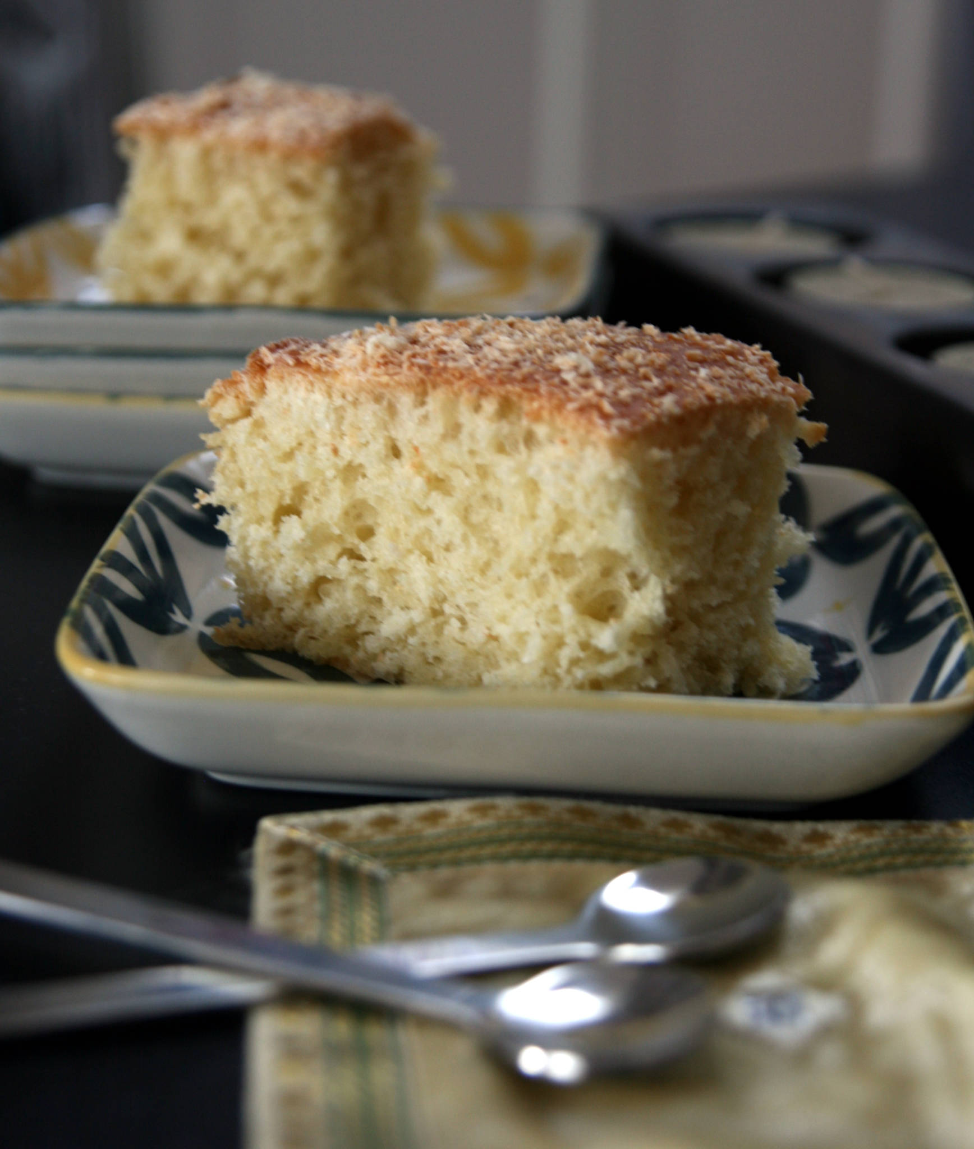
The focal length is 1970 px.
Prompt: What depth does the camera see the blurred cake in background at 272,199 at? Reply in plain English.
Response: Maybe 408 millimetres.

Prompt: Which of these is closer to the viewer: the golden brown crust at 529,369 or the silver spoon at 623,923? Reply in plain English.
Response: That's the silver spoon.

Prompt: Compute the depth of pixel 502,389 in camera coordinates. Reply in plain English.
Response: Its depth is about 265 millimetres.

